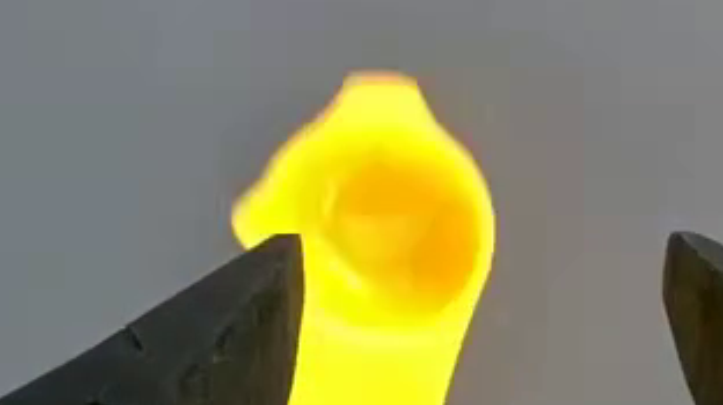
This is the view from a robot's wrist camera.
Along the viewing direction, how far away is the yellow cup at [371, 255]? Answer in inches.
The depth is 7.5 in.
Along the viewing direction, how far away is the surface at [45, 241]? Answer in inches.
The depth is 9.1 in.
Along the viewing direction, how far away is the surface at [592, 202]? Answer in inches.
The depth is 7.7 in.
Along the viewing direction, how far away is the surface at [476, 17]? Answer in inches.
The depth is 7.5 in.
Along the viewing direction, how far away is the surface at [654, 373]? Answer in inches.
The depth is 8.0 in.
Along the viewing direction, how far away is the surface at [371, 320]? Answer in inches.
The depth is 7.5 in.
